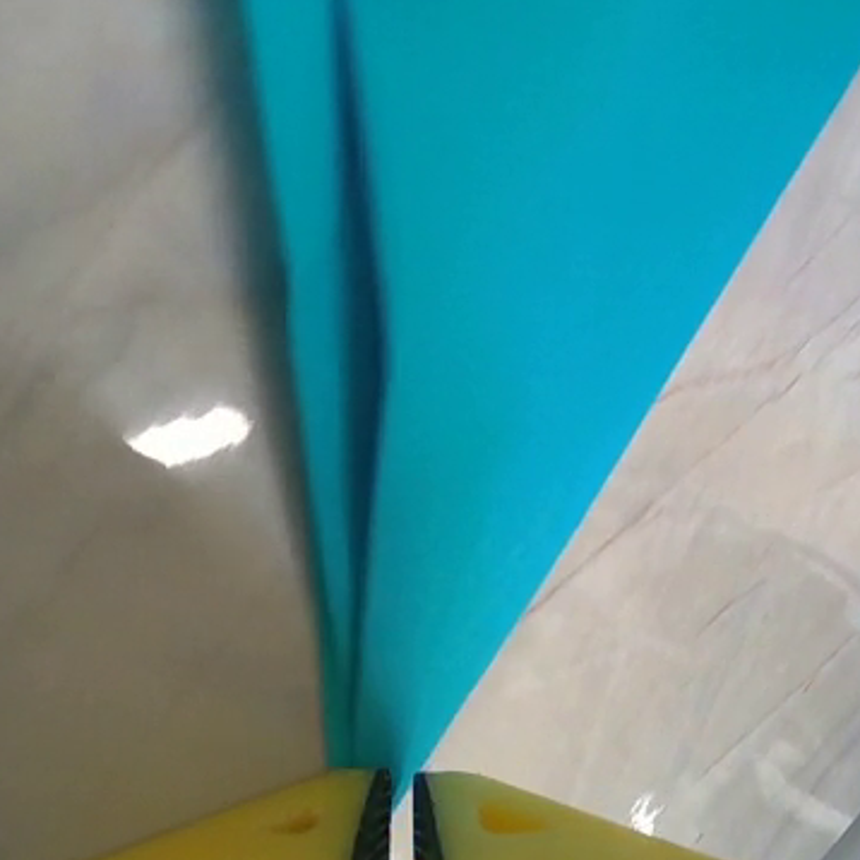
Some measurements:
**Question:** To line the hand up with the layered teal paper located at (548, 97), how far left or right, and how far up or down (metres)? Just the number. Use signs: + is left and up.
**Answer:** [-0.01, 0.07]

**Question:** Ignoring left-right and up-down, how far ahead of the fingers along the gripper's axis is the layered teal paper (metres)? Just the number.
**Answer:** 0.01

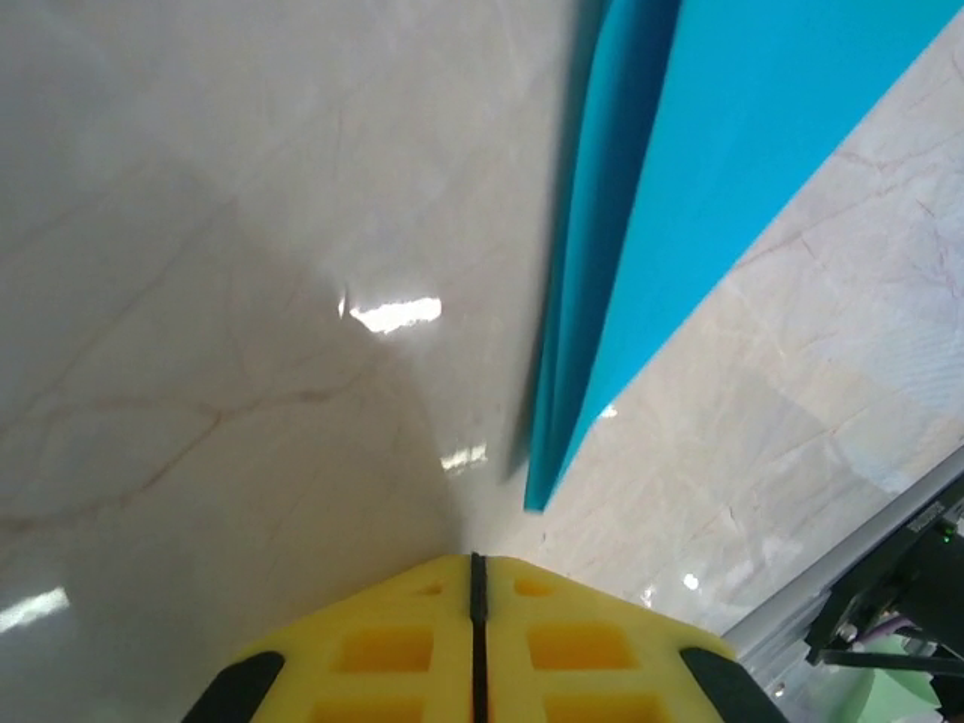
**Question:** To line the hand up with the layered teal paper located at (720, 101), how far left or right, and how far up or down (metres)? Just the number. Count left and up as positive.
**Answer:** [-0.03, 0.07]

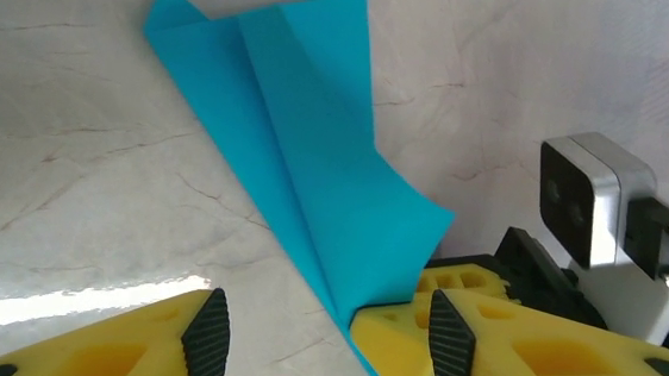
**Question:** To line the hand up with the layered teal paper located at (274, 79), how far left or right, and how far up or down (metres)? Just the number. Count left and up as positive.
**Answer:** [0.02, 0.03]

